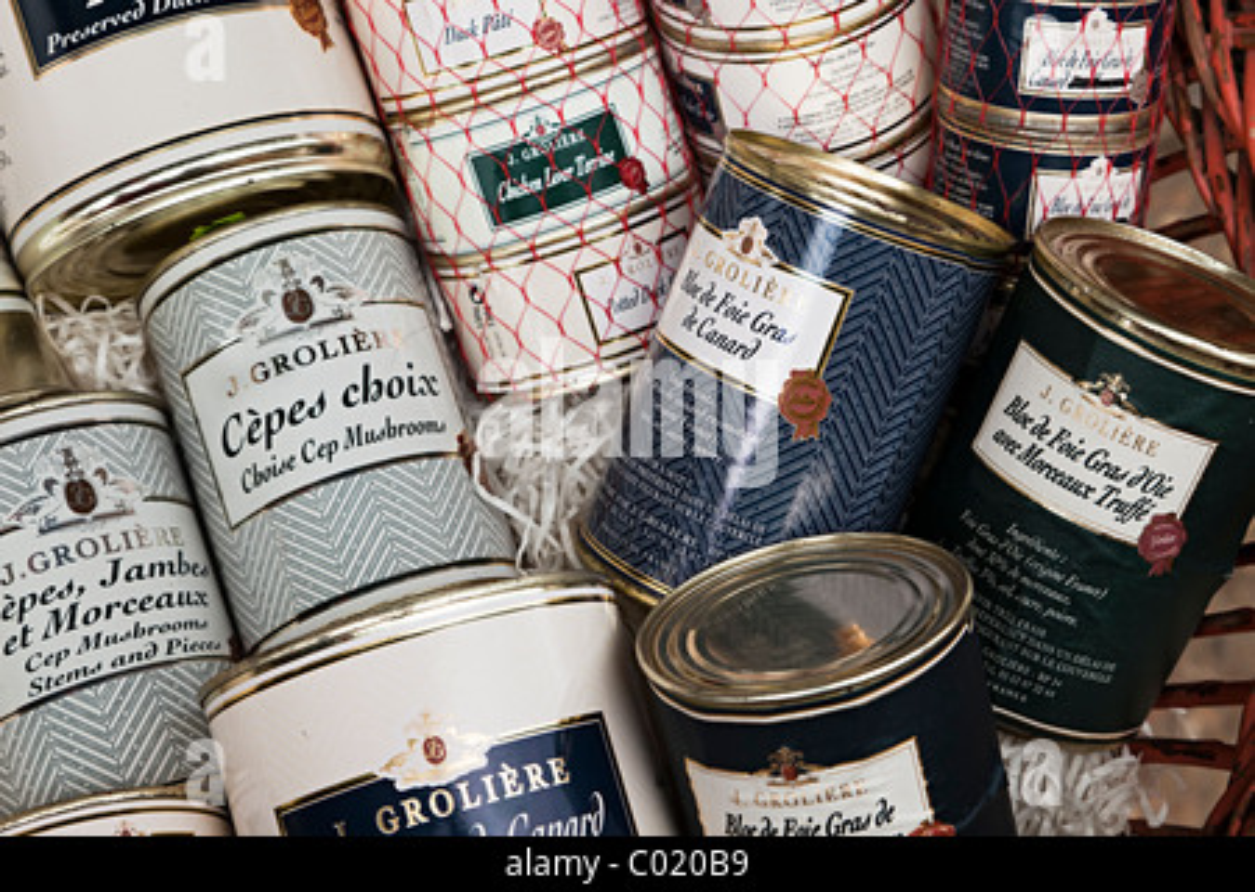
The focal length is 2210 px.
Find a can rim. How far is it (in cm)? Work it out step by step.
Location: (400, 628)
Opposite edges: (202, 687), (603, 578)
Size in the image = √((603 − 202)² + (687 − 578)²) = 416 px
Actual size ≈ 8.9 cm
Distance = focal length × actual size / size in the image = 2210 × 8.9 / 416 = 47.3 cm
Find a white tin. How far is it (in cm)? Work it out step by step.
Location: (444, 723)
Opposite edges: (216, 740), (640, 706)
Size in the image = √((640 − 216)² + (740 − 706)²) = 425 px
Actual size ≈ 9.2 cm
Distance = focal length × actual size / size in the image = 2210 × 9.2 / 425 = 47.8 cm
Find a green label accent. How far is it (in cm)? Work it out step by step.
Location: (550, 168)
Opposite edges: (481, 193), (623, 140)
Size in the image = √((623 − 481)² + (193 − 140)²) = 152 px
Actual size ≈ 3.8 cm
Distance = focal length × actual size / size in the image = 2210 × 3.8 / 152 = 55.2 cm
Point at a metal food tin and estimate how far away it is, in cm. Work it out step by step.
Location: (793, 366)
Opposite edges: (631, 595), (916, 188)
Size in the image = √((916 − 631)² + (595 − 188)²) = 497 px
Actual size ≈ 11.6 cm
Distance = focal length × actual size / size in the image = 2210 × 11.6 / 497 = 51.6 cm
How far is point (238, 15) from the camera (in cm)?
53.2
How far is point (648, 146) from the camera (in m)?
0.562
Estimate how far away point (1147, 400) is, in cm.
49.5
